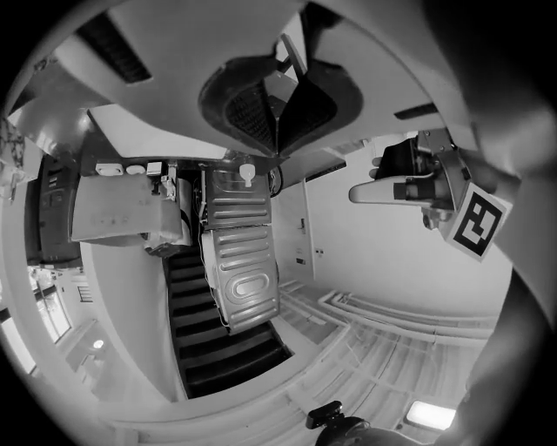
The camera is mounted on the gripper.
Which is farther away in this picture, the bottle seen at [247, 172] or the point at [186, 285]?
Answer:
point at [186, 285]
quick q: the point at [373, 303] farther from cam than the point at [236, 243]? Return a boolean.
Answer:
true
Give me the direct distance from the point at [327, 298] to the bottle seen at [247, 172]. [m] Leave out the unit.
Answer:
2.34
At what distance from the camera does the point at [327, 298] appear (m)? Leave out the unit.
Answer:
2.02
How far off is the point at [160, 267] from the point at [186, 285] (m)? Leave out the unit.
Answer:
0.56
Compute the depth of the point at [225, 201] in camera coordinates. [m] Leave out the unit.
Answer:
0.89
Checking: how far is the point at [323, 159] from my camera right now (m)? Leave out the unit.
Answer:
1.83
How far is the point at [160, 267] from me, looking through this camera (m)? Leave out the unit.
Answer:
1.69
